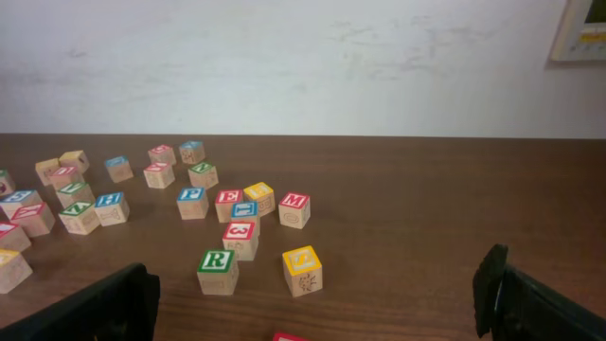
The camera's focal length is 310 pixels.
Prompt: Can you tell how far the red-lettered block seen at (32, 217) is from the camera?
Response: About 0.380 metres.

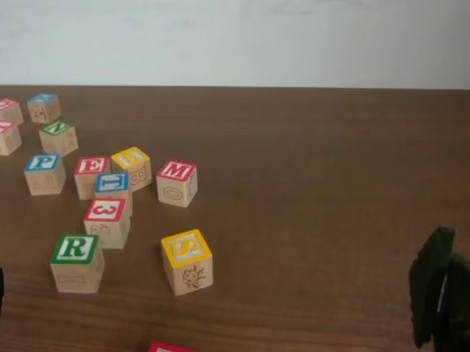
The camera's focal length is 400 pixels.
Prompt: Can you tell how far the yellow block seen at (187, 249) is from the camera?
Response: About 0.292 metres.

